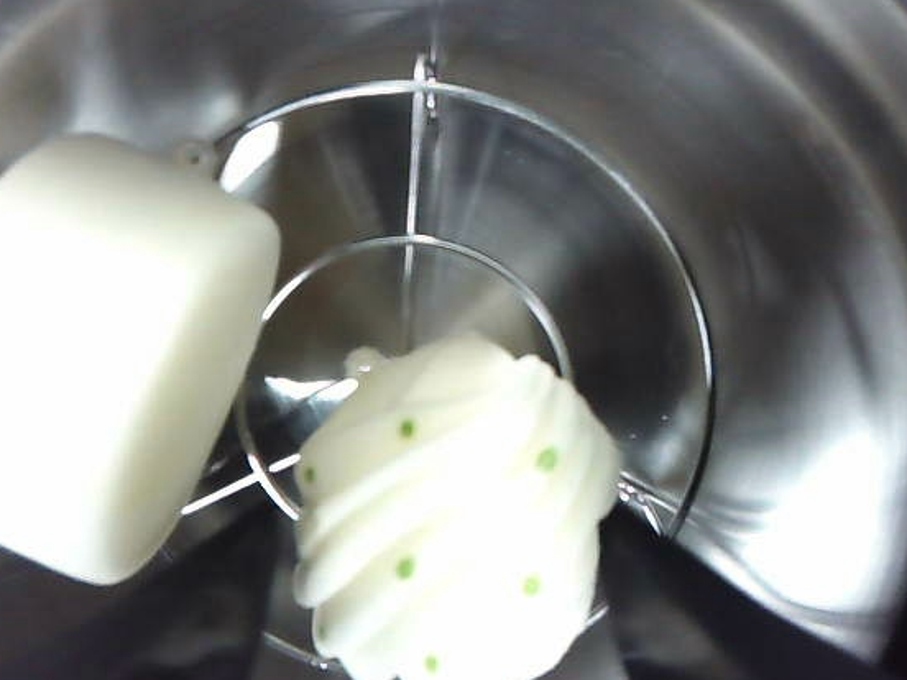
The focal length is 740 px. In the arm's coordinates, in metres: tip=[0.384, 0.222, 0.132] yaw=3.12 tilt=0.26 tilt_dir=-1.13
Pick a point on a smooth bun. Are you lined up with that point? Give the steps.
Smooth bun: at (79, 357)
Spot straight below the gripper: (441, 524)
Error right in the image ≈ -0.040 m
Error up in the image ≈ 0.032 m
Image right, in the arm's axes = (cos(yaw), sin(yaw)) = (cos(3.12), sin(3.12)) = (-1.000, 0.022)
Image up, in the arm's axes = (-sin(yaw), cos(yaw)) = (-0.022, -1.000)
Move = error right × image right + error up × image up = -0.040 × (-1.000, 0.022) + 0.032 × (-0.022, -1.000) = (0.039, -0.033) m
New position = tip + move = (0.384, 0.222) + (0.039, -0.033) = (0.423, 0.189) m
Length of the move = √(0.039² + (-0.033)²) = 0.051 m
Lined up (within 0.02 m)? 0.051 ≥ 0.02, so no
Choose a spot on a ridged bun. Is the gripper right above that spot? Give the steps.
Ridged bun: at (455, 521)
Spot straight below the gripper: (441, 524)
Error right in the image ≈ 0.005 m
Error up in the image ≈ 0.009 m
Image right, in the arm's axes = (cos(yaw), sin(yaw)) = (cos(3.12), sin(3.12)) = (-1.000, 0.022)
Image up, in the arm's axes = (-sin(yaw), cos(yaw)) = (-0.022, -1.000)
Move = error right × image right + error up × image up = 0.005 × (-1.000, 0.022) + 0.009 × (-0.022, -1.000) = (-0.005, -0.009) m
New position = tip + move = (0.384, 0.222) + (-0.005, -0.009) = (0.379, 0.213) m
Length of the move = √((-0.005)² + (-0.009)²) = 0.010 m
Lined up (within 0.02 m)? 0.010 < 0.02, so yes
